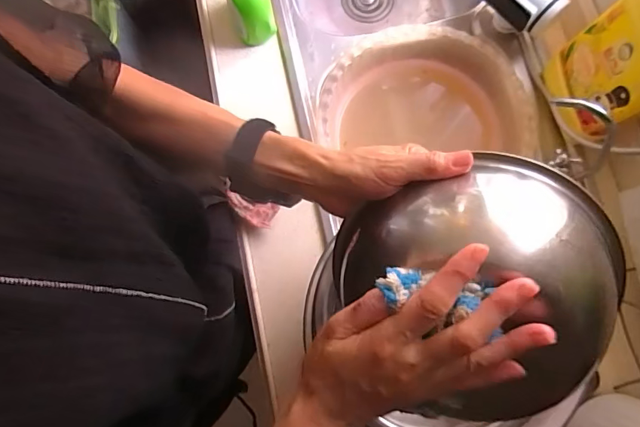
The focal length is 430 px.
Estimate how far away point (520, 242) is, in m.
0.25
